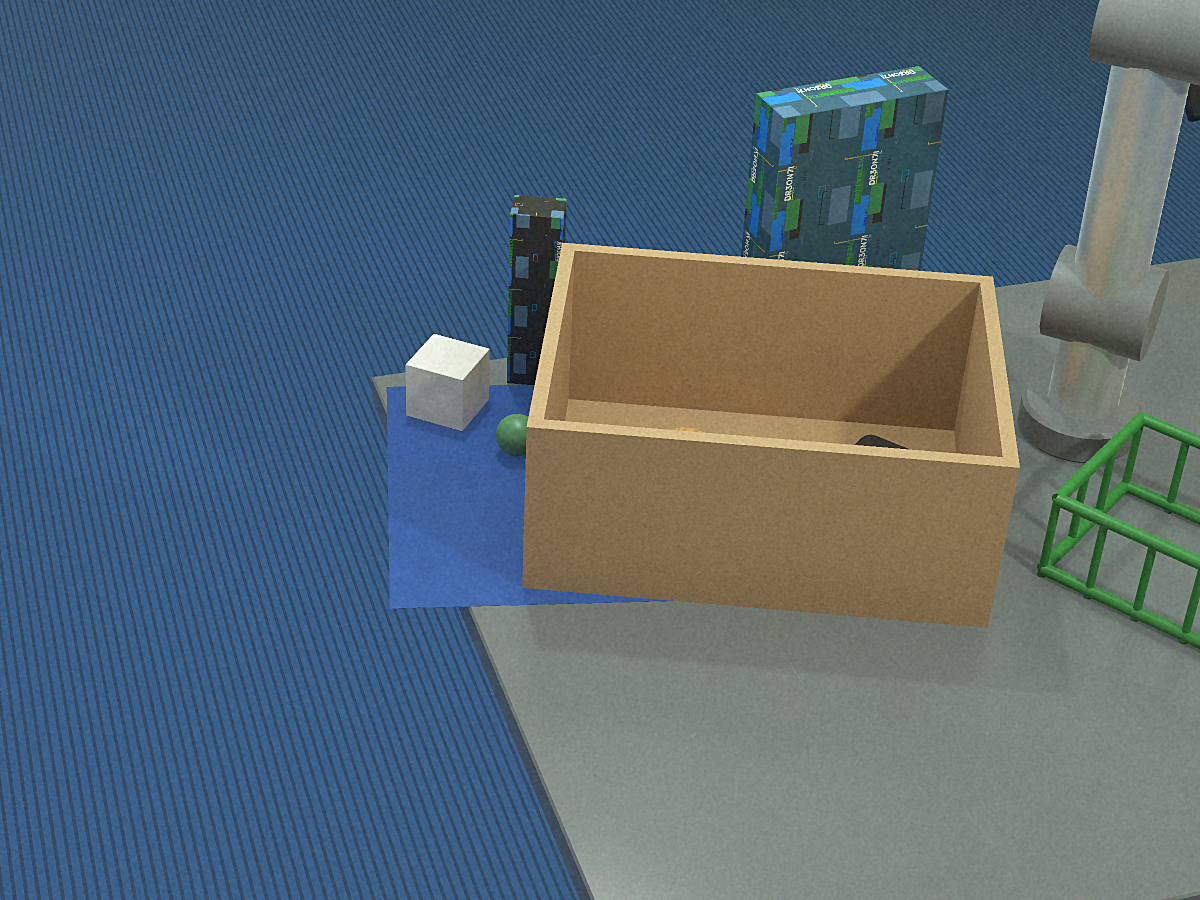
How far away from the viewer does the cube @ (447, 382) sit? Roughly 6.4 ft.
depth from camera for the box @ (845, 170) Looks like 6.4 ft.
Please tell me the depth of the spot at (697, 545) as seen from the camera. I'd estimate 5.7 ft.
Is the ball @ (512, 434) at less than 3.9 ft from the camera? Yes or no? No.
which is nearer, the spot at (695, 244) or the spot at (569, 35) The spot at (695, 244), I think.
